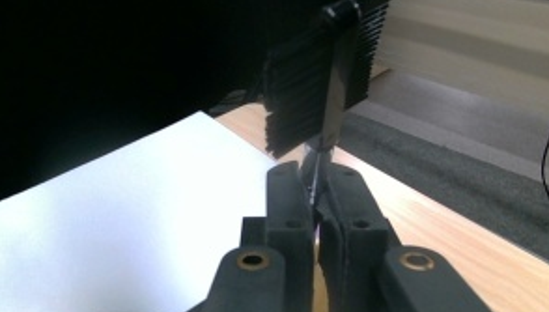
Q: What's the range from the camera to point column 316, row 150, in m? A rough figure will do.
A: 0.10
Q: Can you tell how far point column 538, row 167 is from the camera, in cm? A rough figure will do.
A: 142
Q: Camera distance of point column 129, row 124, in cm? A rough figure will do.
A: 104
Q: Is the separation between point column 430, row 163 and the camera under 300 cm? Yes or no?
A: yes
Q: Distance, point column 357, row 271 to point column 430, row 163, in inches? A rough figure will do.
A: 62
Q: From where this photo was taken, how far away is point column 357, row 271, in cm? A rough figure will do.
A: 8
